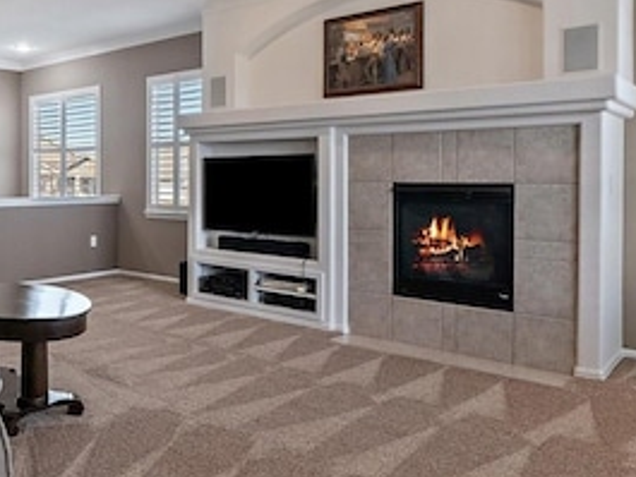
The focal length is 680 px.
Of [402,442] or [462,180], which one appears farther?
[462,180]

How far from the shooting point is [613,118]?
14.1ft

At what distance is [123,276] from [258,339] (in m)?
2.95

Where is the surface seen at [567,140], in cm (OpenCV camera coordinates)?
(136, -57, 418)

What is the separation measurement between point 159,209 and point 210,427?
4257 mm

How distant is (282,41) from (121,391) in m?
3.26

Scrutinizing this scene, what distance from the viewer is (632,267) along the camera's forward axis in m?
4.65

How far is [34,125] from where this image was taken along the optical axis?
321 inches

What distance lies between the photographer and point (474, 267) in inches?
179

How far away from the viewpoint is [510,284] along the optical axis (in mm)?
4435

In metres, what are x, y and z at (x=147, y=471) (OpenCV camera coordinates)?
(-0.67, 0.90, 2.61)

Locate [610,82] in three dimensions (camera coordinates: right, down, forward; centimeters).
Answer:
(151, -85, 396)

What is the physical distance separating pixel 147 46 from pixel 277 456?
537 cm

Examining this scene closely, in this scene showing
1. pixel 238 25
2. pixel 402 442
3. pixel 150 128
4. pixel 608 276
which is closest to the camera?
pixel 402 442

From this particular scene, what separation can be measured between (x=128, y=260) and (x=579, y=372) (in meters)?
4.74

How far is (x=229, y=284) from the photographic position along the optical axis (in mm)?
5730

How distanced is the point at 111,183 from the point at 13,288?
13.8 ft

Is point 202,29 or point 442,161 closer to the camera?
point 442,161

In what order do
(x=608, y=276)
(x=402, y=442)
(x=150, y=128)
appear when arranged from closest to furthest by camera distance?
(x=402, y=442)
(x=608, y=276)
(x=150, y=128)

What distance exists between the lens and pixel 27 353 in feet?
9.91

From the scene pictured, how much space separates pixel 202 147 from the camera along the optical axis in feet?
19.2

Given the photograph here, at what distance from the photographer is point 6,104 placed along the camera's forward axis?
8.13 meters

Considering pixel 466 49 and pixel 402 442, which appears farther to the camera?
pixel 466 49
